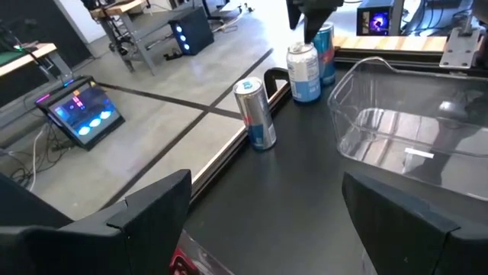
Input: What's the distance between the gripper's fingertips and the slim dark blue can @ (x=255, y=114)? Use centimeters. Leave out the unit.
Output: 33.4
